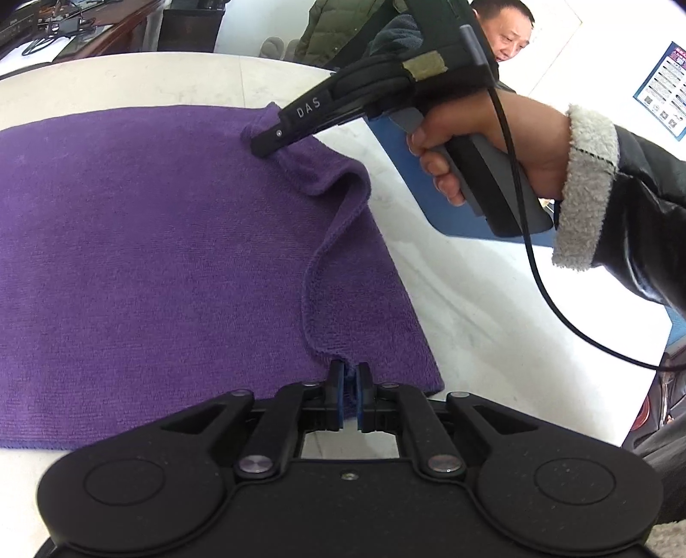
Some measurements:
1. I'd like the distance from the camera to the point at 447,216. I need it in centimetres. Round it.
27 cm
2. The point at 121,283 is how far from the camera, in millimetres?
129 mm
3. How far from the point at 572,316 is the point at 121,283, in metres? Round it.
0.38 m
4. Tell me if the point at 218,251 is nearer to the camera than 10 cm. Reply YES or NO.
NO
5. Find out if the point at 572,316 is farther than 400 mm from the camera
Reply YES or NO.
NO
